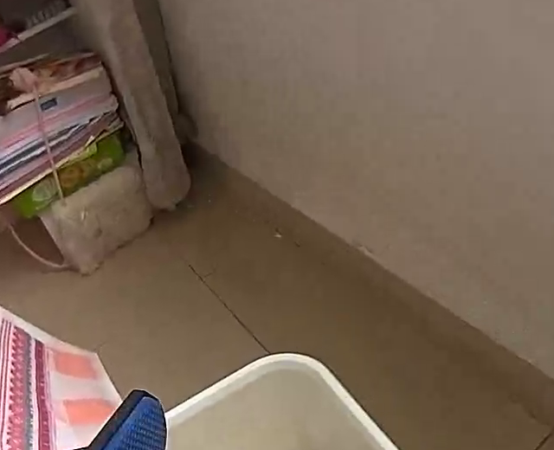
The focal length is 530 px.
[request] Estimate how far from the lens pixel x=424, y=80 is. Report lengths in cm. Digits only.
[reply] 46.1
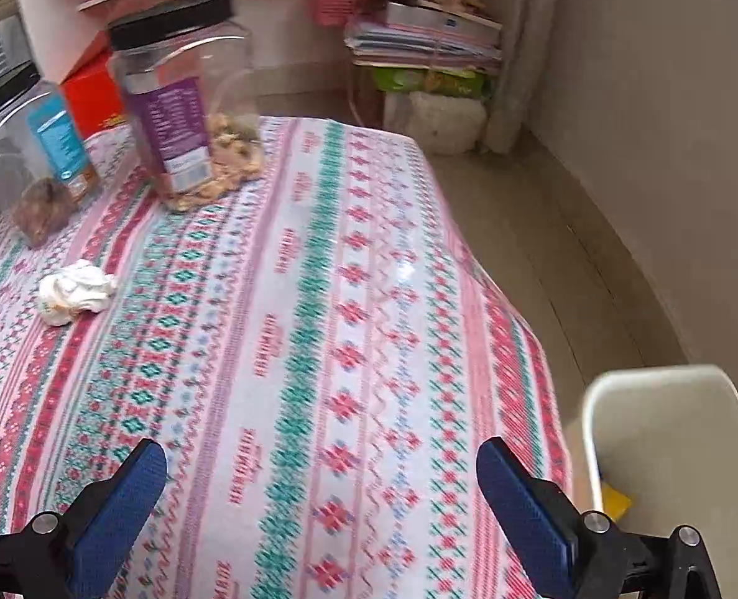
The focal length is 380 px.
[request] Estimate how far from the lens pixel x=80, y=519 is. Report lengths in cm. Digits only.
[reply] 5.4
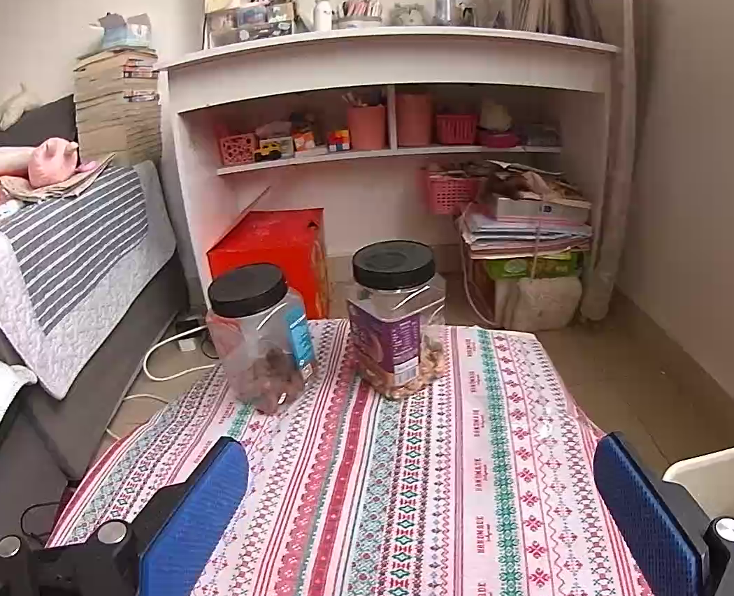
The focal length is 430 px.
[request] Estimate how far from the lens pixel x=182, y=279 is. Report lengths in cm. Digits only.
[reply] 130.4
